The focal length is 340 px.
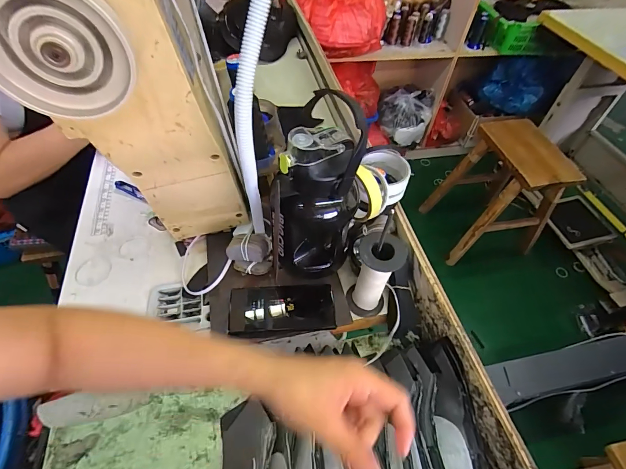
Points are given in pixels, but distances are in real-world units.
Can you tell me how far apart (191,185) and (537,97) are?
208.3 centimetres

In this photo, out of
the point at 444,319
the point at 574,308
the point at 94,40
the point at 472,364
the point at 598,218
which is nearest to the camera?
the point at 94,40

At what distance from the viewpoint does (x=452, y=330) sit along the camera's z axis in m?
0.454

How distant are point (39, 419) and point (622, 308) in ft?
6.029

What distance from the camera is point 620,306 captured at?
1.358 m

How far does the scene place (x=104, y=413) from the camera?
1.473 feet

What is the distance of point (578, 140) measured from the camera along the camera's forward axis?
1.859m

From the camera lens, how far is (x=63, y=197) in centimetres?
69.5

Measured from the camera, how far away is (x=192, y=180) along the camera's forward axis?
49.1 cm

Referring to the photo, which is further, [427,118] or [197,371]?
[427,118]

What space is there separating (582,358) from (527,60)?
1486 millimetres

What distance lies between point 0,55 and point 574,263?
6.629ft

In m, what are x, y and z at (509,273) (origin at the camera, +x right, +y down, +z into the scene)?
(0.912, 0.181, 1.583)

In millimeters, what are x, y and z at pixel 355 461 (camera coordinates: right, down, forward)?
(32, 170, 257)

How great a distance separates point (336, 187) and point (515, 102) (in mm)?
1999

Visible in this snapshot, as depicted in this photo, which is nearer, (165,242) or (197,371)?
(197,371)

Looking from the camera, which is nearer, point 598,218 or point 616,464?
point 616,464

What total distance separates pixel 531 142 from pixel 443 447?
1338 mm

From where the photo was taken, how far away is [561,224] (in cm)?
163.5

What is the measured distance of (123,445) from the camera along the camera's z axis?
0.430 meters

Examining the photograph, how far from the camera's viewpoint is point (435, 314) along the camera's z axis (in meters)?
0.488

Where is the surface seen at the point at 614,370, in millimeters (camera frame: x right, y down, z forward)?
(910, 412, 1034)

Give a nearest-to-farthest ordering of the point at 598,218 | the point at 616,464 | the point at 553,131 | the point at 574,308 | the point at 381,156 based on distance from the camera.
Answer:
1. the point at 381,156
2. the point at 616,464
3. the point at 574,308
4. the point at 598,218
5. the point at 553,131
